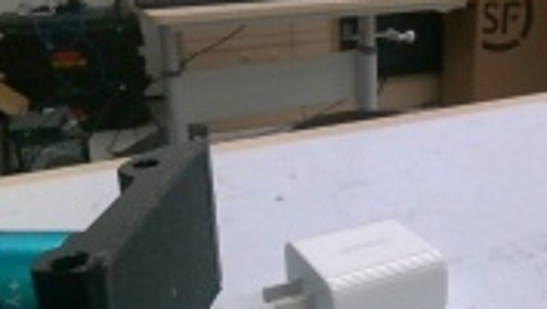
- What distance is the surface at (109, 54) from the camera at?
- ~267 cm.
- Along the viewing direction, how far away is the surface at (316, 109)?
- ~205 cm.
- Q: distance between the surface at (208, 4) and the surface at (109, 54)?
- ~128 cm.
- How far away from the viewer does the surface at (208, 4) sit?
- ~149 cm.
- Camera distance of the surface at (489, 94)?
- ~264 cm.
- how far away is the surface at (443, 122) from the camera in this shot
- ~50 cm.
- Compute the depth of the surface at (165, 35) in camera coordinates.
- ~179 cm.
